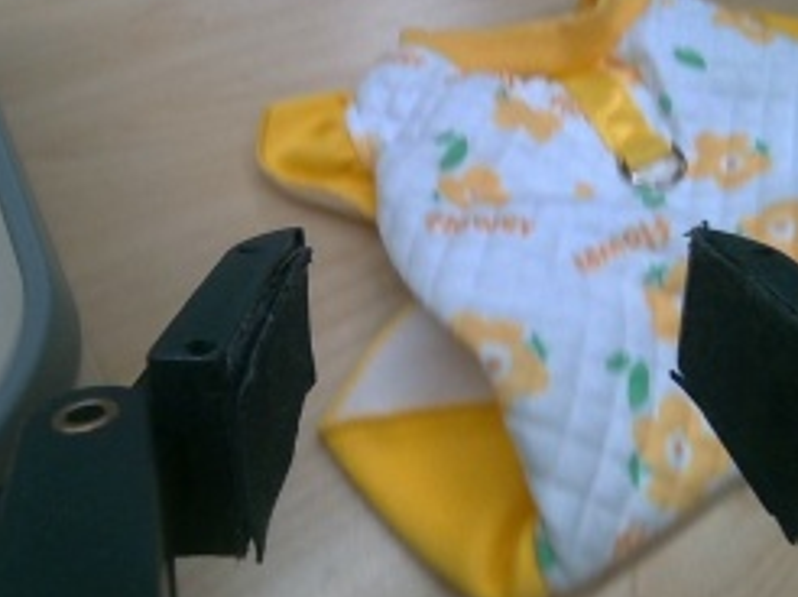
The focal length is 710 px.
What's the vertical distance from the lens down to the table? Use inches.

7.5 in

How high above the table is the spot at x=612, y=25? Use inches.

1.2 in

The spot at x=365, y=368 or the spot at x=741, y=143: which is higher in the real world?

the spot at x=741, y=143

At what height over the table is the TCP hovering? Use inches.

3.8 in

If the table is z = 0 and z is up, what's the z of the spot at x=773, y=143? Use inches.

0.9 in

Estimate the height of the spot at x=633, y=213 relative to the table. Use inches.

0.9 in

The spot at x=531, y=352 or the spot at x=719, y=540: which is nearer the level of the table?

the spot at x=719, y=540

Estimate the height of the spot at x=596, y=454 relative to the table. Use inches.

1.1 in

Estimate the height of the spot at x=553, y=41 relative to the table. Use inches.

1.0 in

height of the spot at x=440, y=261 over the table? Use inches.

1.0 in

